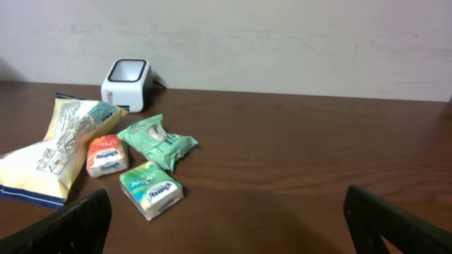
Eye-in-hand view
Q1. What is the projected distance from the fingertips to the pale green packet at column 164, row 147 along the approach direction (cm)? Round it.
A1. roughly 22 centimeters

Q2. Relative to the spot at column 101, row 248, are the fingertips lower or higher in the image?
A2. higher

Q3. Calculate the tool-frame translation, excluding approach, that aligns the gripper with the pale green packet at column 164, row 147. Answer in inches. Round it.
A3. left 4 inches, down 4 inches

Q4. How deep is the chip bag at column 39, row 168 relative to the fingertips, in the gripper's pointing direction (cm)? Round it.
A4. roughly 16 centimeters

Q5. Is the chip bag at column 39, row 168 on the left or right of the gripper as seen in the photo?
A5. left

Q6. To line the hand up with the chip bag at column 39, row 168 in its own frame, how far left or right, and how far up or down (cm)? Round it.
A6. left 23 centimeters, down 9 centimeters

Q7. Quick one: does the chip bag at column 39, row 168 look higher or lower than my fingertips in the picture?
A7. higher

